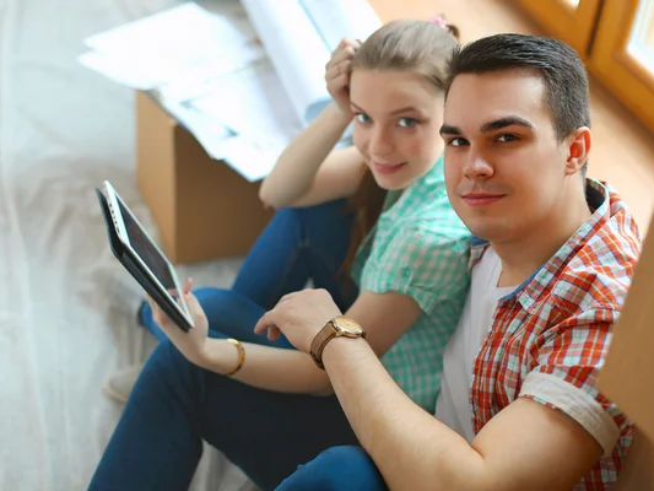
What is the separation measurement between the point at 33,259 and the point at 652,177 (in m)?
1.23

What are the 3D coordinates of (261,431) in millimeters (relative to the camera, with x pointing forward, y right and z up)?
(1240, -86, -247)

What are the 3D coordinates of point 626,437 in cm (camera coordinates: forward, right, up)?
(88, 28, -18)

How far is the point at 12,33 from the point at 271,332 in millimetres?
1783

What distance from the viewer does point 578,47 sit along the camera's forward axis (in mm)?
1598

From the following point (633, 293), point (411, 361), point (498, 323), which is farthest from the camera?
point (411, 361)

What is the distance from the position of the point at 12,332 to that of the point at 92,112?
82cm

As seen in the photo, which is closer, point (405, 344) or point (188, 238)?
point (405, 344)

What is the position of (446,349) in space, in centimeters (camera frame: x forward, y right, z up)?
(123, 16, -14)

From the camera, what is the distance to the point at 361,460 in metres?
0.95

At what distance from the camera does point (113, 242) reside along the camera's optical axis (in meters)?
1.10

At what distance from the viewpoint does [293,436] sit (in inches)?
48.5

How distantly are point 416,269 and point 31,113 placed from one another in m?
1.53

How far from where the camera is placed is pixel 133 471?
1276 millimetres

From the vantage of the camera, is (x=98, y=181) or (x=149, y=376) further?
(x=98, y=181)

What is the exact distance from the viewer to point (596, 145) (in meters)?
1.41

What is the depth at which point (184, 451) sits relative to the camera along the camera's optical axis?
129 centimetres

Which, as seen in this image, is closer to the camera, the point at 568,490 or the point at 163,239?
the point at 568,490

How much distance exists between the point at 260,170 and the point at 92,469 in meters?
0.57

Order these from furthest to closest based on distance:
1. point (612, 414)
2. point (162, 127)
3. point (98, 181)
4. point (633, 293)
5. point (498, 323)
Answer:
point (98, 181), point (162, 127), point (498, 323), point (612, 414), point (633, 293)

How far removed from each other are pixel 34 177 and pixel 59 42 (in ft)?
2.08

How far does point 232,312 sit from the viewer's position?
1.40 m

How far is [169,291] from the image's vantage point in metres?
1.26
